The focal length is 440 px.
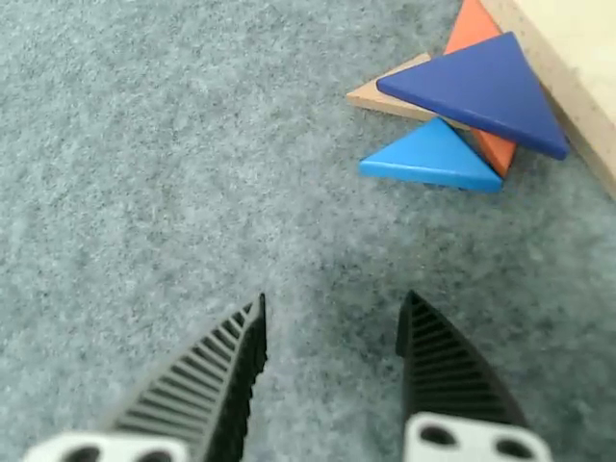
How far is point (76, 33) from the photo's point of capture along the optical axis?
0.724ft

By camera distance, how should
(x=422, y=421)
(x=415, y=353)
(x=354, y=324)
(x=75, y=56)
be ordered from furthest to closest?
(x=75, y=56), (x=354, y=324), (x=415, y=353), (x=422, y=421)

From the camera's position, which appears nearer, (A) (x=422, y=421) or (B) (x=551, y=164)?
(A) (x=422, y=421)

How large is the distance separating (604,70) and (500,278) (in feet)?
0.223

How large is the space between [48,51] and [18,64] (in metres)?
0.019

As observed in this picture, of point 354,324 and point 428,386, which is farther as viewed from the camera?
point 354,324

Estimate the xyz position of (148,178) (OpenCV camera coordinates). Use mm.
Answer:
(-63, -20, 184)

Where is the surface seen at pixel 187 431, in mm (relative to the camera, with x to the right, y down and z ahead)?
(-20, 37, 78)

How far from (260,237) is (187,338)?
0.045 metres

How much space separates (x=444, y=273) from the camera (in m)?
0.138

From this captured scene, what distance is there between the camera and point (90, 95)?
0.677 ft

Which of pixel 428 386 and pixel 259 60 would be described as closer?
pixel 428 386

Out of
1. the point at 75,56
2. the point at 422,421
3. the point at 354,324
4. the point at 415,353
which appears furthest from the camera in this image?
the point at 75,56

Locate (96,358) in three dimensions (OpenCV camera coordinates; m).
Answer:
(-0.077, 0.051, 0.168)

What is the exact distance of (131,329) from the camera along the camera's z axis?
167mm

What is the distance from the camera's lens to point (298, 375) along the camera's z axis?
143 millimetres

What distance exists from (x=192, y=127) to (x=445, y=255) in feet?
0.372

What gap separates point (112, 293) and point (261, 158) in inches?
3.14

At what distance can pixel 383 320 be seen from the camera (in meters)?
0.140

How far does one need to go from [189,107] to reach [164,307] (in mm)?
85

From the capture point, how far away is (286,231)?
0.521 ft

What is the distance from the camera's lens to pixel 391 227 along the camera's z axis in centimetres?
14.7

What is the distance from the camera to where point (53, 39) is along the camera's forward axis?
0.224m
